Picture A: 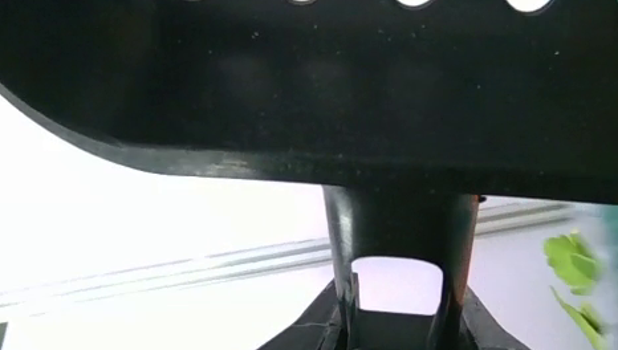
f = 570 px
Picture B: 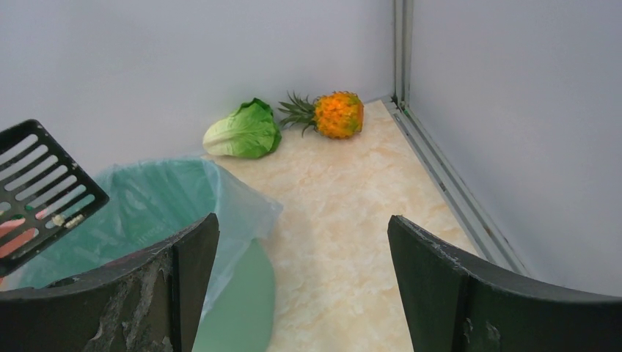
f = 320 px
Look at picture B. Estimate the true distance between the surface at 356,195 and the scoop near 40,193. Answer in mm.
476
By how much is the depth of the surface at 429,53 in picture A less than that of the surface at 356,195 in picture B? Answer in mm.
544
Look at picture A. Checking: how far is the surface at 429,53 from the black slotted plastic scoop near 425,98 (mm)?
8
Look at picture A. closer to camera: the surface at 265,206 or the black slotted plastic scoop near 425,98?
black slotted plastic scoop near 425,98
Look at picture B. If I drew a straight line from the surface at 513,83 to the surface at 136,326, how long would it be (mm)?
510
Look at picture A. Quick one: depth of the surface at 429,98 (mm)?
74
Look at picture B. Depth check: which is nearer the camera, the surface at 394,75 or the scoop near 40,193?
scoop near 40,193
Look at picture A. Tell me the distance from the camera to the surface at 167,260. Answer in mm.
838
